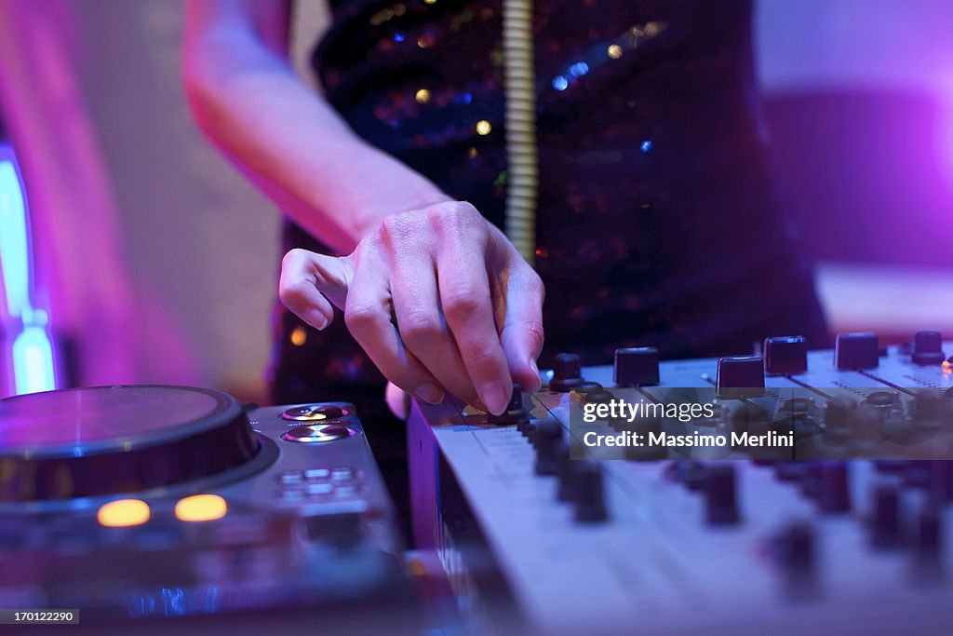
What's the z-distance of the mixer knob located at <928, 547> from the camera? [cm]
31.4

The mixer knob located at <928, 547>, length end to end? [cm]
2.1

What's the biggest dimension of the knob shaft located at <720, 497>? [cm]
1.6

